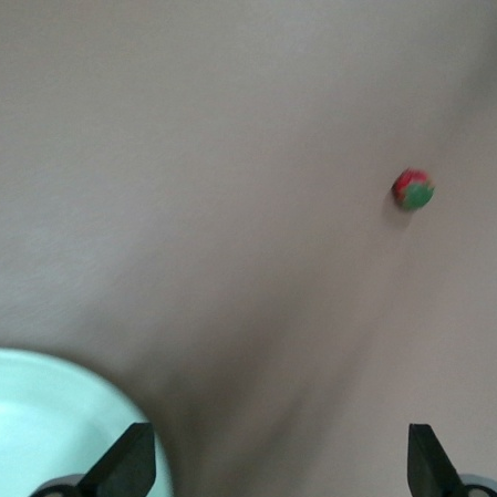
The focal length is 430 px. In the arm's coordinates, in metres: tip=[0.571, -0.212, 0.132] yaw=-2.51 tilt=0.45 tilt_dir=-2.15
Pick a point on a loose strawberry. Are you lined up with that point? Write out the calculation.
Loose strawberry: pixel (413, 189)
Where the gripper would land: (211, 376)
Error right in the image ~ 0.166 m
Error up in the image ~ 0.140 m
Image right, in the arm's axes = (cos(yaw), sin(yaw)) = (cos(-2.51), sin(-2.51)) = (-0.807, -0.590)
Image up, in the arm's axes = (-sin(yaw), cos(yaw)) = (0.590, -0.807)
Move = error right * image right + error up * image up = 0.166 * (-0.807, -0.590) + 0.140 * (0.590, -0.807) = (-0.051, -0.211) m
New position = tip + move = (0.571, -0.212) + (-0.051, -0.211) = (0.520, -0.423) m
Length of the move = sqrt((-0.051)**2 + (-0.211)**2) = 0.217 m
Lined up (within 0.02 m)? 0.217 >= 0.02, so no
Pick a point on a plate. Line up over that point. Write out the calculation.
Plate: pixel (18, 426)
Where the gripper would land: (211, 376)
Error right in the image ~ -0.109 m
Error up in the image ~ -0.017 m
Image right, in the arm's axes = (cos(yaw), sin(yaw)) = (cos(-2.51), sin(-2.51)) = (-0.807, -0.590)
Image up, in the arm's axes = (-sin(yaw), cos(yaw)) = (0.590, -0.807)
Move = error right * image right + error up * image up = -0.109 * (-0.807, -0.590) + (-0.017) * (0.590, -0.807) = (0.078, 0.078) m
New position = tip + move = (0.571, -0.212) + (0.078, 0.078) = (0.649, -0.134) m
Length of the move = sqrt(0.078**2 + 0.078**2) = 0.110 m
Lined up before moving (within 0.02 m)? 0.110 >= 0.02, so no
